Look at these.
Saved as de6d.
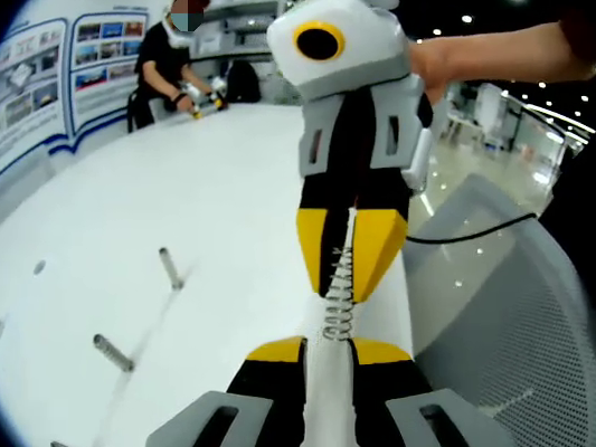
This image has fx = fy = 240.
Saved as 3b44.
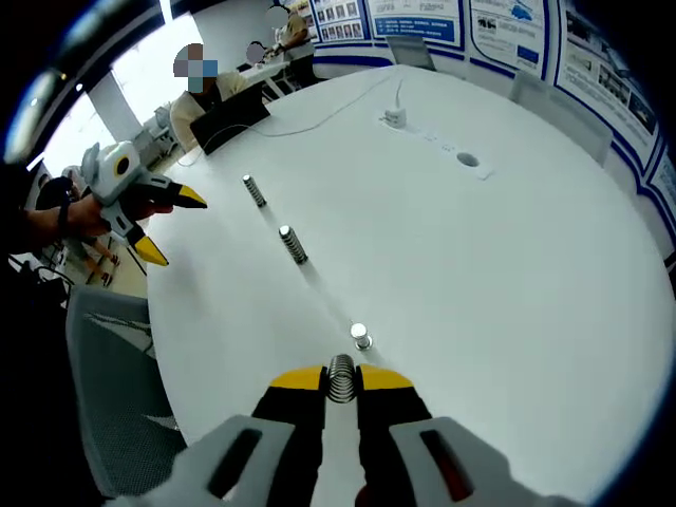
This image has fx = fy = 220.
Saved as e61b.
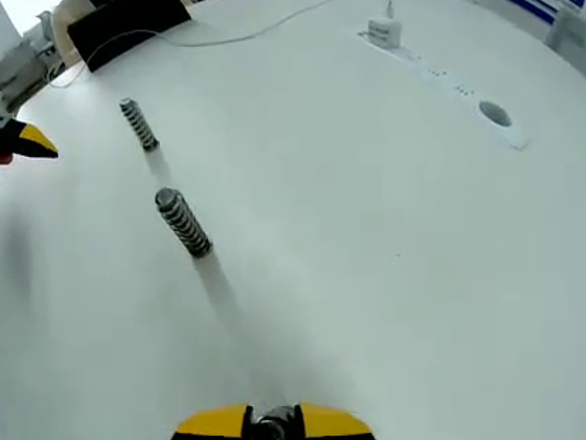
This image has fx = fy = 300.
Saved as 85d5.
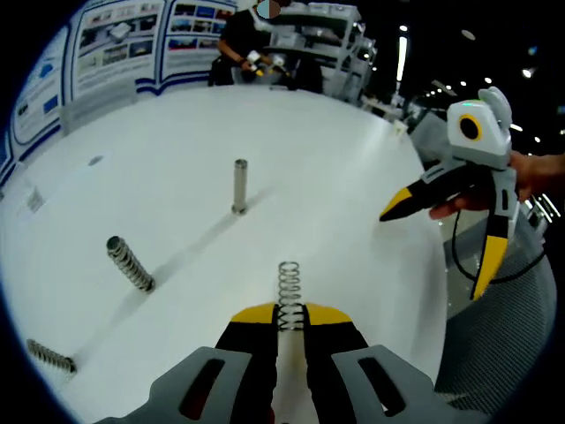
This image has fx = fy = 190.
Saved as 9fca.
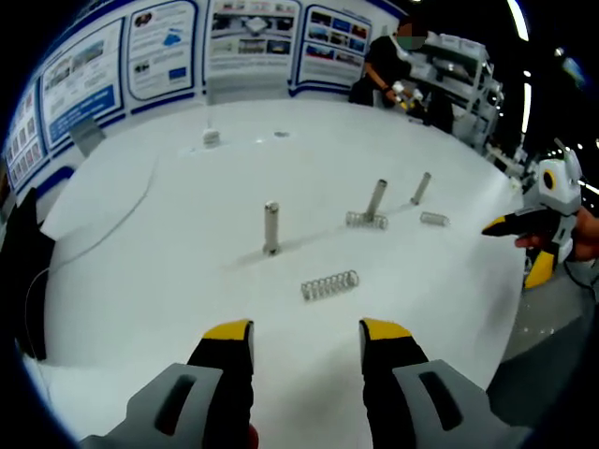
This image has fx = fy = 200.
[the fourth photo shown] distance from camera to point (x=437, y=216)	17 cm
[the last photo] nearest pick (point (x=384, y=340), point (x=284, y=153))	point (x=384, y=340)
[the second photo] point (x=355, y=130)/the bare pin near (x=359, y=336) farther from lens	point (x=355, y=130)
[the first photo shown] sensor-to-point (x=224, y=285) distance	26 cm
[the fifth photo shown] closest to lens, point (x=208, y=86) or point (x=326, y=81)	point (x=208, y=86)
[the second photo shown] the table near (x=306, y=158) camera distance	37 cm
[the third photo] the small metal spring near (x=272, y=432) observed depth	8 cm
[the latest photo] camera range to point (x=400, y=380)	5 cm
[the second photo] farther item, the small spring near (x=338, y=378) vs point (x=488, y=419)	point (x=488, y=419)
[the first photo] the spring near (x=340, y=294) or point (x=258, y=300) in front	the spring near (x=340, y=294)
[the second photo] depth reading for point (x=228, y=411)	18 cm
